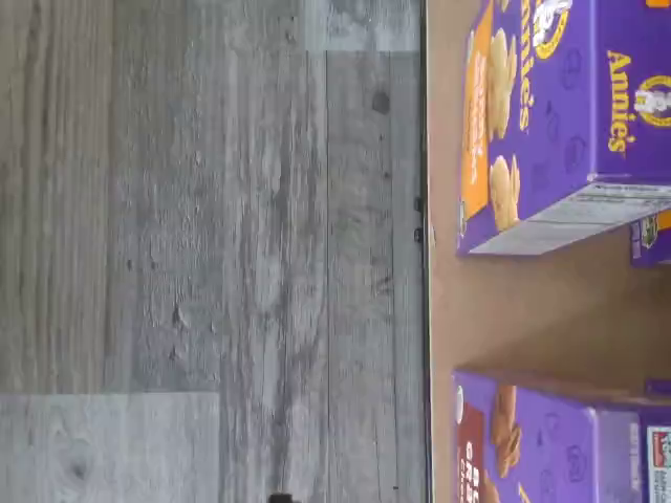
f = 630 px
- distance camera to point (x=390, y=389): 44.9cm
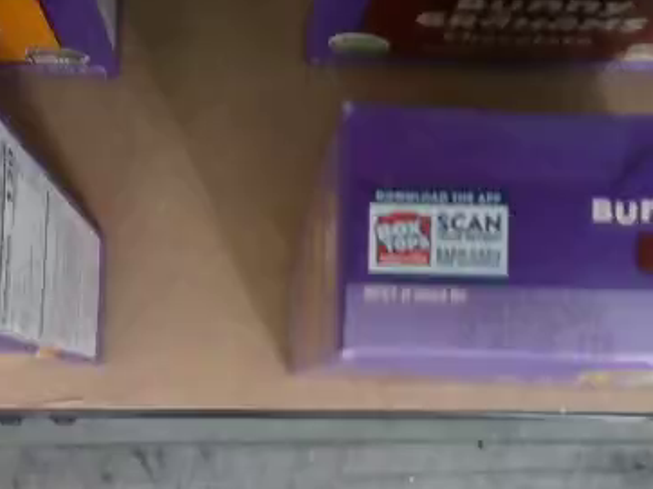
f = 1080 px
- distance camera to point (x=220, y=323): 39.3cm
